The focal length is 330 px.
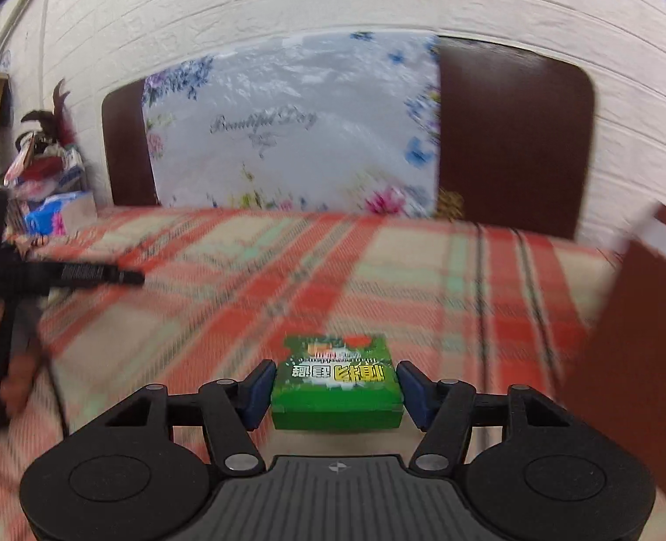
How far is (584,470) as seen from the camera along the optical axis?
0.040 meters

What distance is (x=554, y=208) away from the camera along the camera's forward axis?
13.25 inches

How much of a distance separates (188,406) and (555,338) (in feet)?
0.769

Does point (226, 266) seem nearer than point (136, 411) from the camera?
No

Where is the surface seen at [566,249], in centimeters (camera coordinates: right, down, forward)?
(26.2, -2.8, 29.7)

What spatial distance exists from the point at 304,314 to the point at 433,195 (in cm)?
24.8

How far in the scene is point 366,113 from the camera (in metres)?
0.368

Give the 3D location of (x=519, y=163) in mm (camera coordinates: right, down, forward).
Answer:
(224, -133, 332)

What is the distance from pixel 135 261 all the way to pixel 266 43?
333 mm

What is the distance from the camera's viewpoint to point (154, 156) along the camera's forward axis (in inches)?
19.58

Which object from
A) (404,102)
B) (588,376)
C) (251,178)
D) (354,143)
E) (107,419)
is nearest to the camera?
(107,419)

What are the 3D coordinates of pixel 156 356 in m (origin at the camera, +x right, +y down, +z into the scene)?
(-0.123, 0.058, 0.197)

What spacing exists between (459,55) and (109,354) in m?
0.457

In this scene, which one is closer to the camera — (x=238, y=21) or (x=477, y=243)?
(x=477, y=243)

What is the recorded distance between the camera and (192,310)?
0.242 metres

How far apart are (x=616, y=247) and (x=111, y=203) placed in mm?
965

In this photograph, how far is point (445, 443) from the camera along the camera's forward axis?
6.1 cm

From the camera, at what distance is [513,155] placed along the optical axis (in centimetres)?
33.0

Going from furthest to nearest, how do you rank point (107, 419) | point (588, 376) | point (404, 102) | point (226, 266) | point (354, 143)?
point (354, 143)
point (404, 102)
point (226, 266)
point (588, 376)
point (107, 419)

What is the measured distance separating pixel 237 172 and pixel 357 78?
22.4cm

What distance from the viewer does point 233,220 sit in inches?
15.77

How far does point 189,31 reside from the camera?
0.391 m

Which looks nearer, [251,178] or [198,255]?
[198,255]
